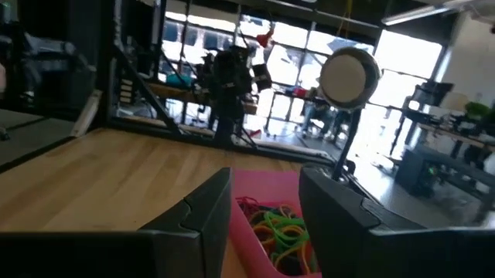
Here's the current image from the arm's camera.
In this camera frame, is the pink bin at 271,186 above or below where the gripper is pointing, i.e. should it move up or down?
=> down
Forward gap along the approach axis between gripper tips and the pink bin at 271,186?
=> 34.9 cm
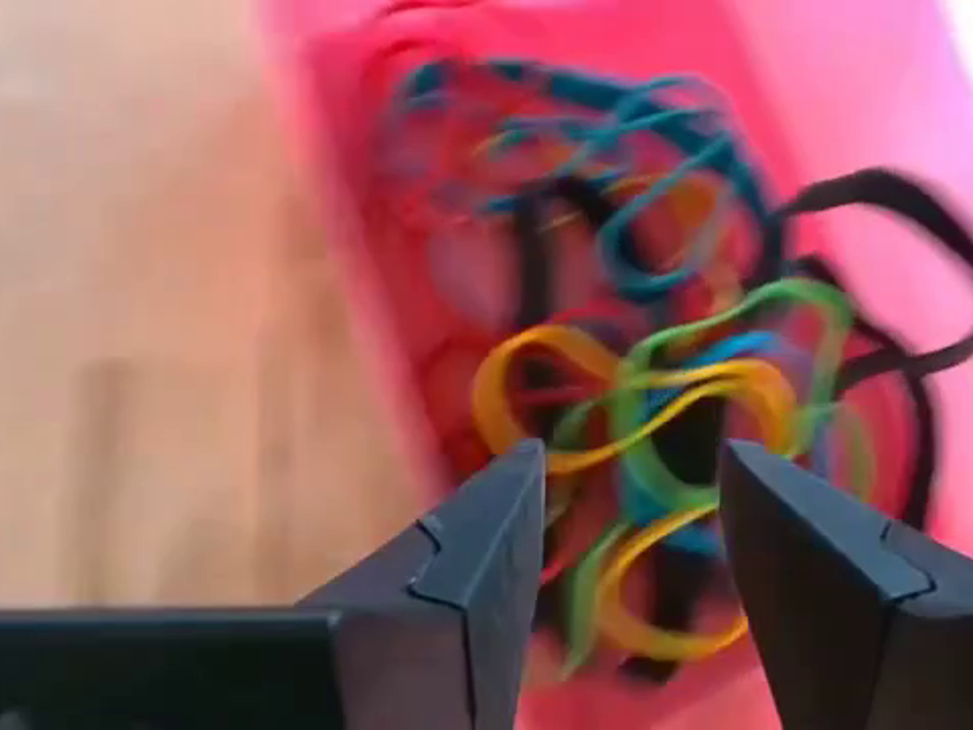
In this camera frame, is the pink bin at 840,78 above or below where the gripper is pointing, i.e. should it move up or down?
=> up
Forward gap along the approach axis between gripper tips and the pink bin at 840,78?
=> 19.3 cm
